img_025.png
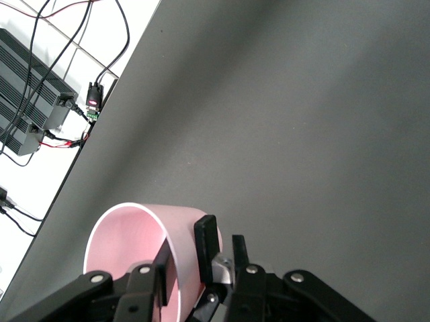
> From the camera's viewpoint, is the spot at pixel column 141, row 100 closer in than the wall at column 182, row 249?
no
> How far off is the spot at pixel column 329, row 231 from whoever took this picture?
~0.565 m
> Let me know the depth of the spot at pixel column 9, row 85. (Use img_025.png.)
~0.621 m
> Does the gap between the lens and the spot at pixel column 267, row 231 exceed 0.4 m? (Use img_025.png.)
yes
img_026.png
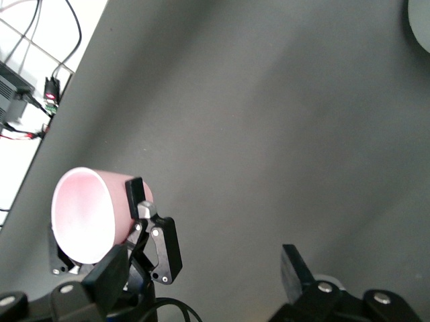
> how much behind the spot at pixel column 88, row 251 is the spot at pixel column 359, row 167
~0.320 m
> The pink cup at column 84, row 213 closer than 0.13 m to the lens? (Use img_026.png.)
no
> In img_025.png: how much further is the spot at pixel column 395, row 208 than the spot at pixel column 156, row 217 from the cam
~0.338 m
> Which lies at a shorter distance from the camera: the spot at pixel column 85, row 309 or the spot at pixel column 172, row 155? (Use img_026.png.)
the spot at pixel column 85, row 309
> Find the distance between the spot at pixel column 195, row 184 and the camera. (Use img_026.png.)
~0.681 m
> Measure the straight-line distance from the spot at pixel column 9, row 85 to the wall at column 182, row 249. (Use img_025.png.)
~0.700 m
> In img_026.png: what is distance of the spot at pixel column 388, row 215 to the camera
~0.634 m
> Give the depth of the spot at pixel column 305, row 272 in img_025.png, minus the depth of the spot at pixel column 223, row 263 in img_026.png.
-0.641 m
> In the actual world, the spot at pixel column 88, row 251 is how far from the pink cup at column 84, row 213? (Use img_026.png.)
~0.045 m
